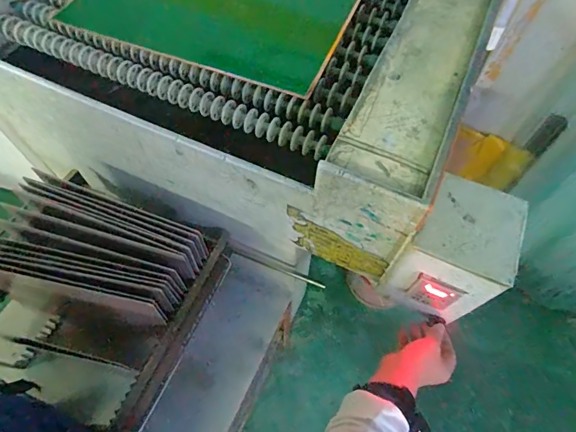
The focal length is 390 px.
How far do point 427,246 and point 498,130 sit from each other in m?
0.665

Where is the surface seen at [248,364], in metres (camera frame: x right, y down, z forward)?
(-0.092, 0.344, 0.922)

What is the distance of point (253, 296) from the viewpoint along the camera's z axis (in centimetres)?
99.7

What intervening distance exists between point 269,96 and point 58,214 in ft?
1.468

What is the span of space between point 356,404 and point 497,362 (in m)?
1.327

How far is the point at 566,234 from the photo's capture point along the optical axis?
1.188 m

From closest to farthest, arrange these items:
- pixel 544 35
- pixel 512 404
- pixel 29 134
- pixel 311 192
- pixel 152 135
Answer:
pixel 311 192 → pixel 152 135 → pixel 544 35 → pixel 29 134 → pixel 512 404

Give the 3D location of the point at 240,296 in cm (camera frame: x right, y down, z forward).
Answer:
(-11.9, 20.1, 99.6)

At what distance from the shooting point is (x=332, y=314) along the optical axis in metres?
1.498

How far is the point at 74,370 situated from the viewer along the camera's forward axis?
2.886 feet

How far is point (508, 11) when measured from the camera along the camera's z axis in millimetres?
673

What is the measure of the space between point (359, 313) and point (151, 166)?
1021 mm

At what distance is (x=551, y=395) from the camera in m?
1.294

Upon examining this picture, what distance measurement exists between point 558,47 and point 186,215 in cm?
84.6

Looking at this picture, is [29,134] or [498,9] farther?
[29,134]

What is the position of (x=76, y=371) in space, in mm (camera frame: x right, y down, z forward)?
(-467, 341, 880)

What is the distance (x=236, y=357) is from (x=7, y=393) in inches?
18.18

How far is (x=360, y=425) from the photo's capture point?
439 mm

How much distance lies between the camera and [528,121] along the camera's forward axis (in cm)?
92.6

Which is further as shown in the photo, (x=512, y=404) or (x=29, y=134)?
(x=512, y=404)

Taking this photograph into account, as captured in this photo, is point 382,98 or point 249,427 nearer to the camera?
point 382,98

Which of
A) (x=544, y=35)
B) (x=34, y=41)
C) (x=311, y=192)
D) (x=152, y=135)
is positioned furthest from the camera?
(x=544, y=35)

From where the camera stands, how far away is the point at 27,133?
856 millimetres
